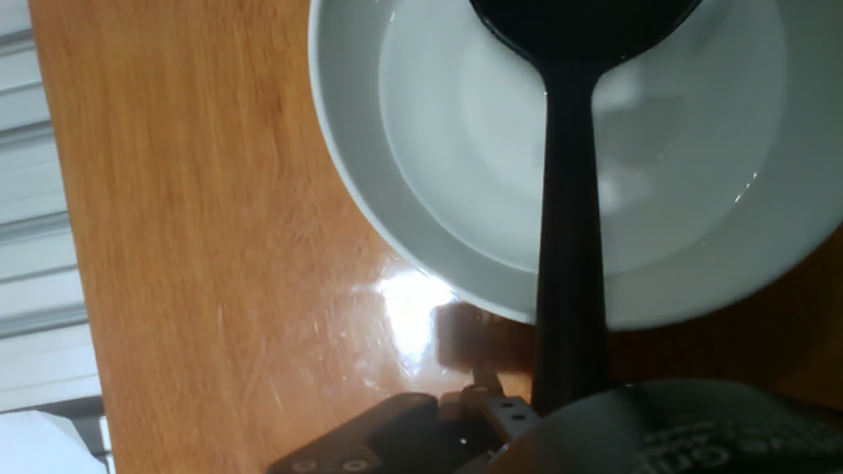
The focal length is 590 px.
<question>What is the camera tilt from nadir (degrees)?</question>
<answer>7</answer>
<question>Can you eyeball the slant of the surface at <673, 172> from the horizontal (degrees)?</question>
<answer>19</answer>
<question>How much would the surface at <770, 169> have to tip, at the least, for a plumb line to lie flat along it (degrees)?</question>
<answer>13</answer>
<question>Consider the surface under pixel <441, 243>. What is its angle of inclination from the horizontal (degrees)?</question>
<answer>77</answer>
